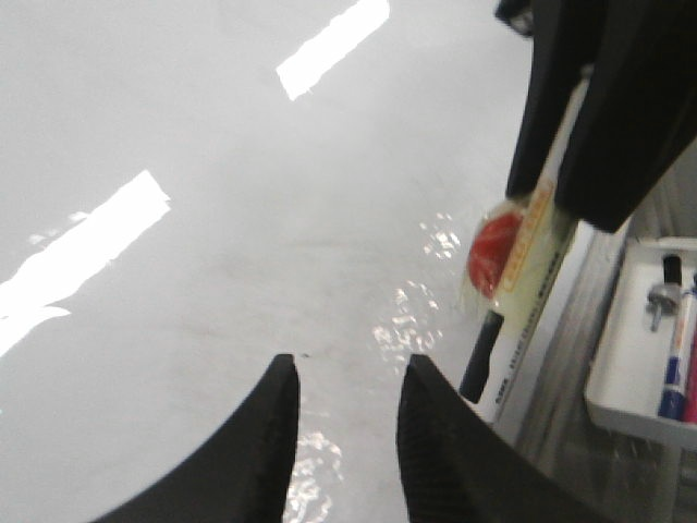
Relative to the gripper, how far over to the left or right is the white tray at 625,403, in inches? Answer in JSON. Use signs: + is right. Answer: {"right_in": 8.6}
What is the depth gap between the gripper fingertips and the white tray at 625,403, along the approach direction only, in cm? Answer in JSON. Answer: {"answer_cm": 24.9}
